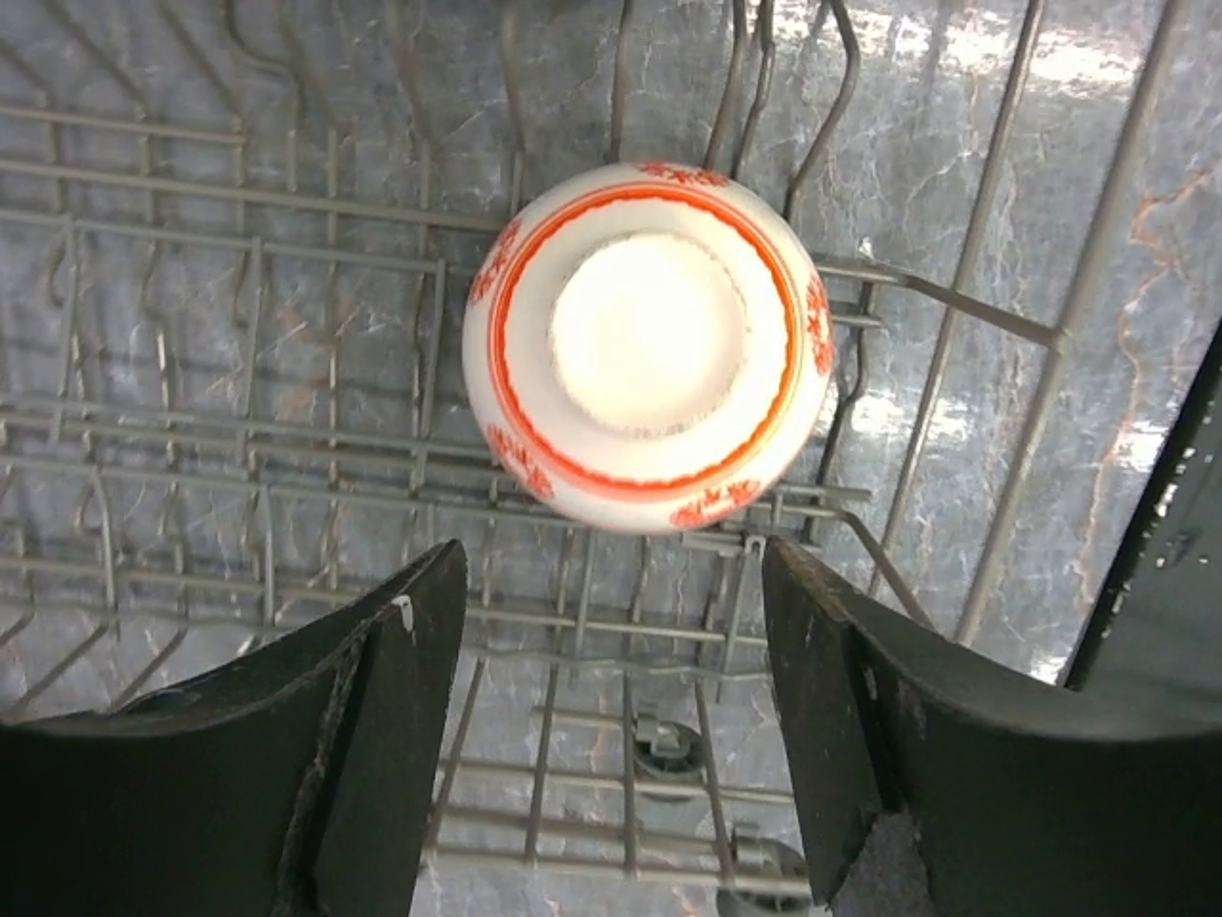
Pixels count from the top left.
the red-and-white bowl, width
(Unit: inches)
Answer:
3.9 inches.
